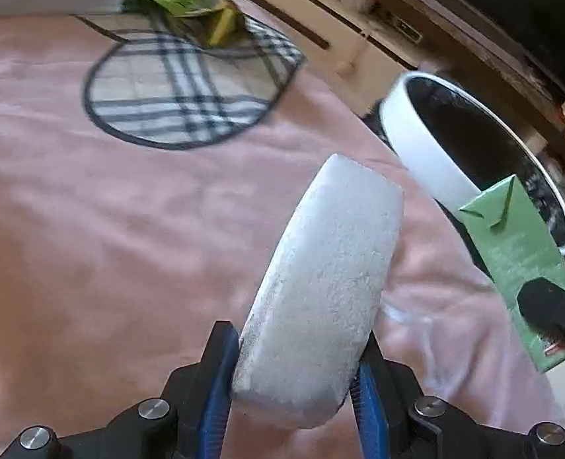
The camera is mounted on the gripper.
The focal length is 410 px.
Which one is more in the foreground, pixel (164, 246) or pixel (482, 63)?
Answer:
pixel (164, 246)
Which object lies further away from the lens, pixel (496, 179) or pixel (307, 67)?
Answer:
pixel (496, 179)
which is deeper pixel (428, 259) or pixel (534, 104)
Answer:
pixel (534, 104)
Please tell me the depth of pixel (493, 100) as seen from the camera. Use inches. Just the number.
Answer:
39.8
